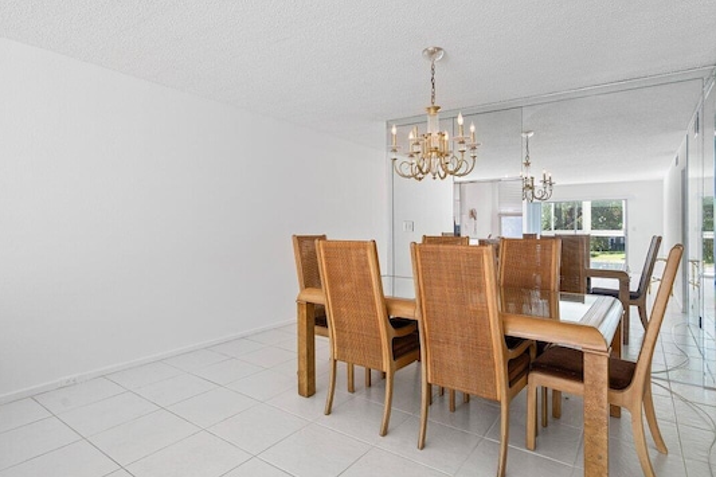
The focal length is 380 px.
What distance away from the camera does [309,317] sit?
2.58 meters

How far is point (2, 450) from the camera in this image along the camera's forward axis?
201cm

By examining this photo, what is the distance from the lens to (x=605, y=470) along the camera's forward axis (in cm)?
151

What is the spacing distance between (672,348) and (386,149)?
364 cm

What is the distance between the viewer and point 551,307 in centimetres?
197

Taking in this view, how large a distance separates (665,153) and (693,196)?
192cm

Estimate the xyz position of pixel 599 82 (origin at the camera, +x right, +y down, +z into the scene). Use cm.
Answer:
(204, -131, 314)

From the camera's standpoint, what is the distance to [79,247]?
112 inches

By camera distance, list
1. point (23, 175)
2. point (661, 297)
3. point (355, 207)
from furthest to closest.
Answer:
point (355, 207) > point (23, 175) > point (661, 297)

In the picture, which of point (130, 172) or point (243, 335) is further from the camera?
point (243, 335)

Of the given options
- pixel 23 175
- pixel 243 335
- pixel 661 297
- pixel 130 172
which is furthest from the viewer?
pixel 243 335

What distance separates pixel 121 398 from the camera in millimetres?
2576

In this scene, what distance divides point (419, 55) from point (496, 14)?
646mm

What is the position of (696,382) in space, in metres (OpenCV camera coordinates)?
(2.40, 1.02, 2.68)

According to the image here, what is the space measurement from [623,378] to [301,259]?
196 centimetres

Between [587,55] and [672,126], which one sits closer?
[587,55]

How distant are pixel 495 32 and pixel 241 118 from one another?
257 centimetres

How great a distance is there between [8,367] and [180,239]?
4.51ft

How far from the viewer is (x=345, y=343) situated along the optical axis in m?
2.26

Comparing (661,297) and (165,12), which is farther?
(165,12)

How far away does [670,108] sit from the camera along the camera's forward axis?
348 centimetres

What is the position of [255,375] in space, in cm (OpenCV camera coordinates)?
(-76, 102, 292)

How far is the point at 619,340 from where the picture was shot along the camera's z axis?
2405 millimetres
